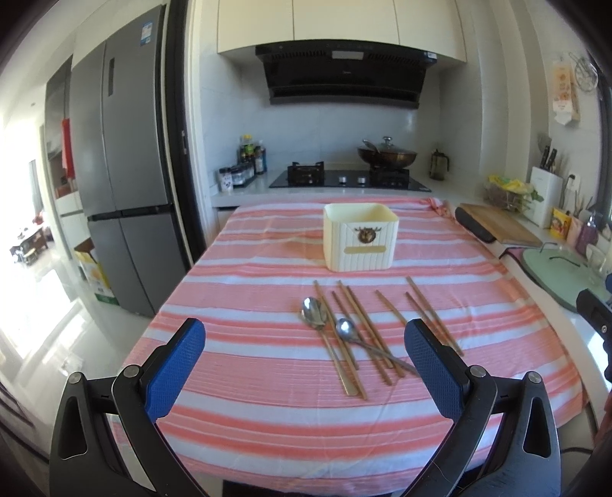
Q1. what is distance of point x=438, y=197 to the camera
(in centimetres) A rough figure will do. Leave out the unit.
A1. 87

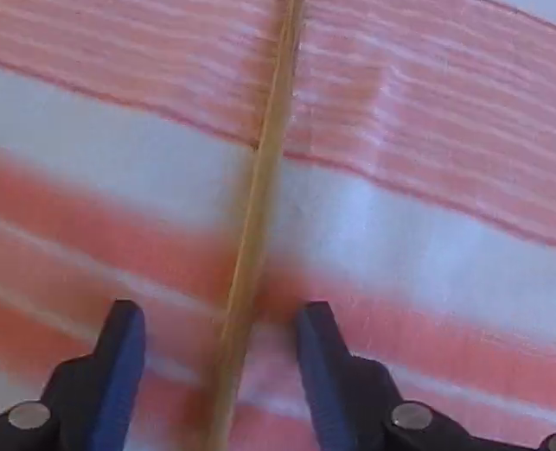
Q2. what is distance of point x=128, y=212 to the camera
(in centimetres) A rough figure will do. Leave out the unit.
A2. 13

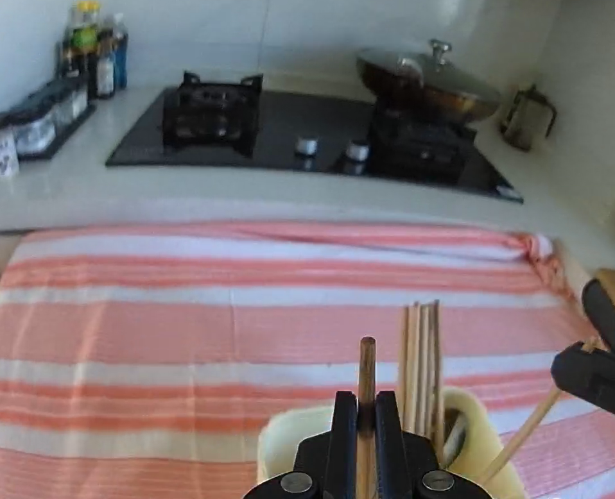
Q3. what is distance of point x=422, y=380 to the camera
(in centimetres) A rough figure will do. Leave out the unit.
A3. 23

